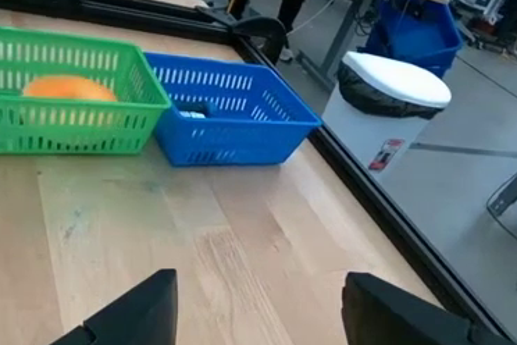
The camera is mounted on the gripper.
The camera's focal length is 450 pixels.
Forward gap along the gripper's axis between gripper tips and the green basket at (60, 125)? 25 centimeters
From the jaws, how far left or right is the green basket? left by 13 centimeters
